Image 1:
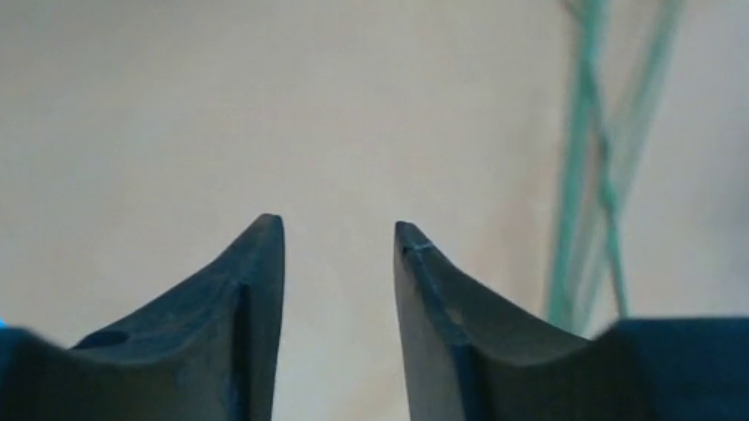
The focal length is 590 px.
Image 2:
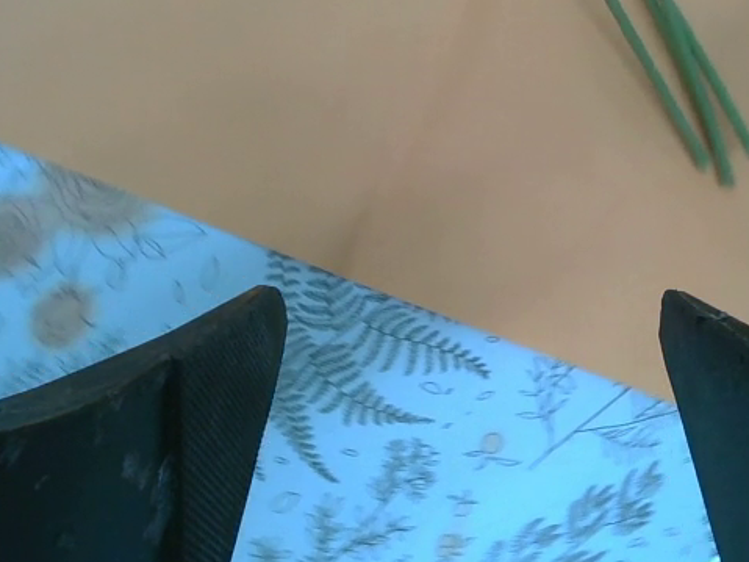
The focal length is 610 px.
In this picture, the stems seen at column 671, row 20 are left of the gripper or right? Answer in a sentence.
Relative to the gripper, the stems seen at column 671, row 20 are on the right.

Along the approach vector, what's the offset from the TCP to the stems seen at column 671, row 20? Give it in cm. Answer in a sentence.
The fingertips would draw level with the stems seen at column 671, row 20 after a forward move of 18.0 cm.

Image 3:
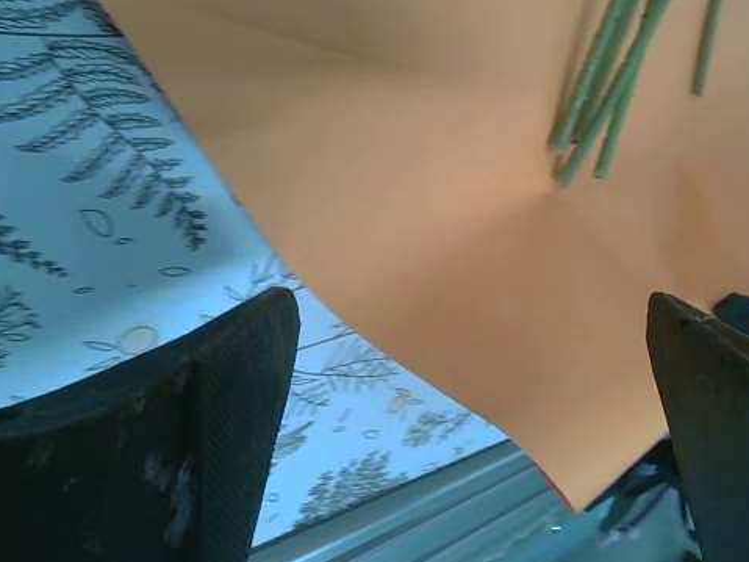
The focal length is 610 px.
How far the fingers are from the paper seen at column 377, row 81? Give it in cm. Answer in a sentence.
The separation between the fingertips and the paper seen at column 377, row 81 measures 6.5 cm.

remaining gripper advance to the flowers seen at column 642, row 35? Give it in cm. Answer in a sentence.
The approach-axis offset between the TCP and the flowers seen at column 642, row 35 is 13.1 cm.

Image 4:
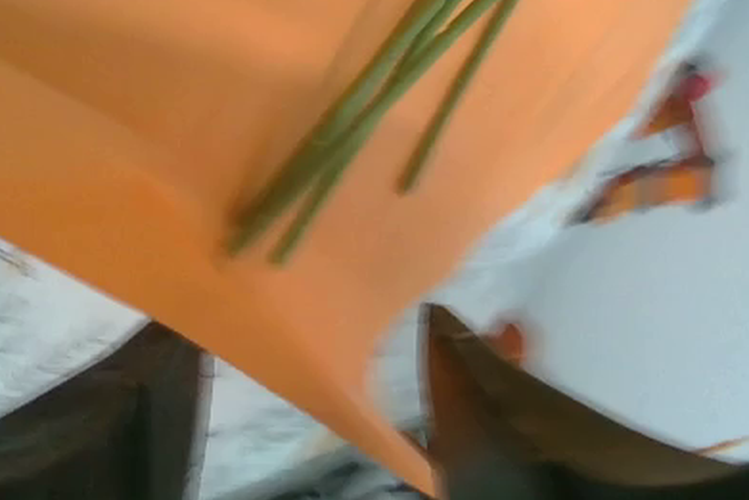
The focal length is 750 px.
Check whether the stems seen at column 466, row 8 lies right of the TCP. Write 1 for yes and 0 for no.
1

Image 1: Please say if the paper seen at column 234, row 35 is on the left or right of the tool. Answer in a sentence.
In the photo, the paper seen at column 234, row 35 is found to the left of the gripper.

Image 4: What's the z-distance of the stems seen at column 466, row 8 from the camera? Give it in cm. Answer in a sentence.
Measured from the camera, the stems seen at column 466, row 8 are 25.0 cm away.

